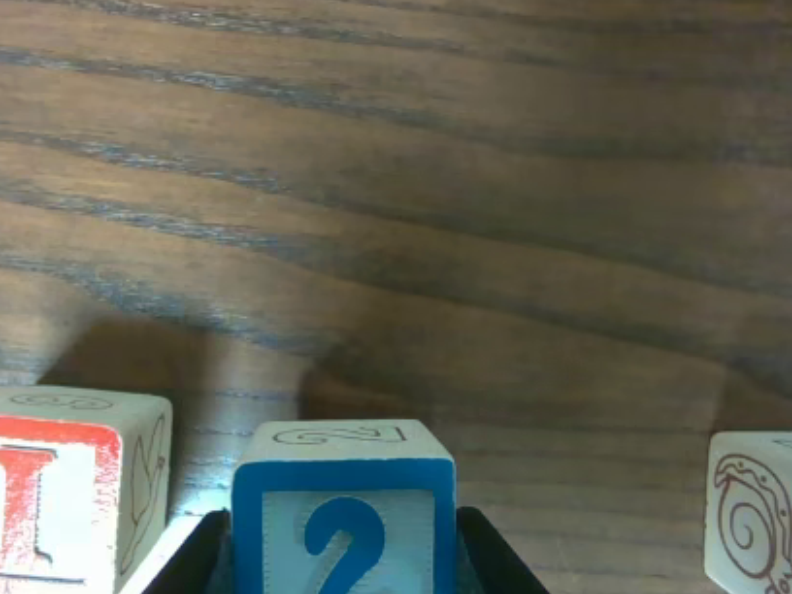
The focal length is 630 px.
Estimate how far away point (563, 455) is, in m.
0.127
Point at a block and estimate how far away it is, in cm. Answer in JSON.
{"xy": [342, 482], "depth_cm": 8.1}
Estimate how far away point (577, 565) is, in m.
0.128
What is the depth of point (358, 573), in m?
0.081
